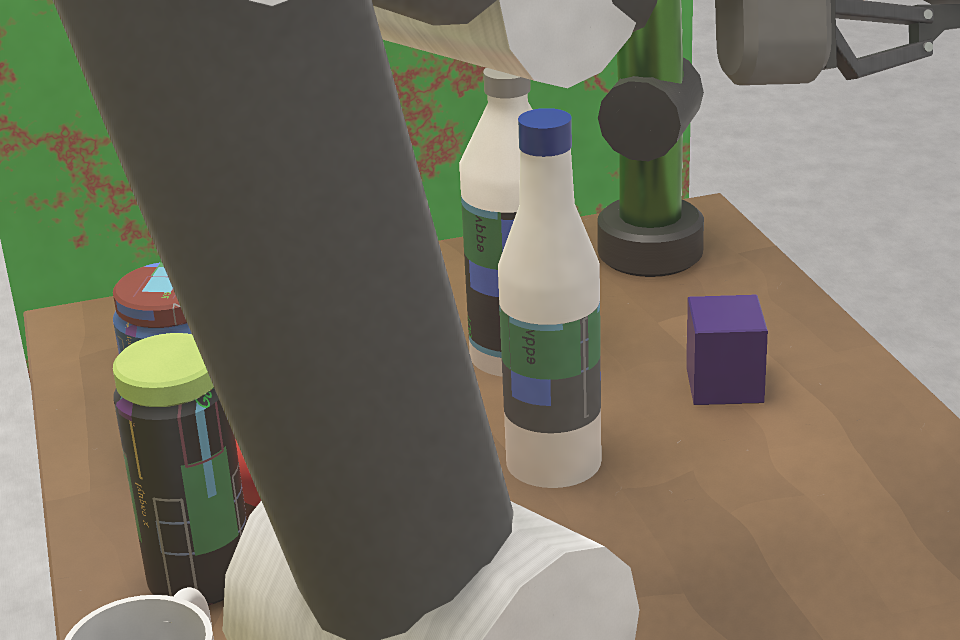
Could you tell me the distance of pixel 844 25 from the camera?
14.121 feet

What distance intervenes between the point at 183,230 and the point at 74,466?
2.077 feet

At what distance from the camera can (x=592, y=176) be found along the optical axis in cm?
141.9

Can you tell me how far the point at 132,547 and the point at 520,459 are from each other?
239 millimetres

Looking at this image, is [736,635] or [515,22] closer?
[515,22]

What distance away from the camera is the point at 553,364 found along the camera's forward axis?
37.30 inches

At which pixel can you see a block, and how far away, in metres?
(726, 349), 1.044 metres

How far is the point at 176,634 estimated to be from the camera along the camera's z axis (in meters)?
0.778

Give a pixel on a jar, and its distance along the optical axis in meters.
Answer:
(178,465), 0.851 meters

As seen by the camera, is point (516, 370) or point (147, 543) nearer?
point (147, 543)

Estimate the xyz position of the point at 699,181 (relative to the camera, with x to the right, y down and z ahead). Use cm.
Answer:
(47.2, -29.8, 346.9)

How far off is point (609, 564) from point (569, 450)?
1.353 ft

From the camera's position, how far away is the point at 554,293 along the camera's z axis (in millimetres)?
925

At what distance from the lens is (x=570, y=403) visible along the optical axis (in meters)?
0.963

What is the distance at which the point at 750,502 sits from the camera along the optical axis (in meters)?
0.968

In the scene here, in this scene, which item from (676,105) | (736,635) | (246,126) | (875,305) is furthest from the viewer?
(875,305)

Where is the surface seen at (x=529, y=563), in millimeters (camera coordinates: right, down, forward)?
(17, 81, 538)

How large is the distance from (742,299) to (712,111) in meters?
2.808

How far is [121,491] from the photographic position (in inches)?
39.66
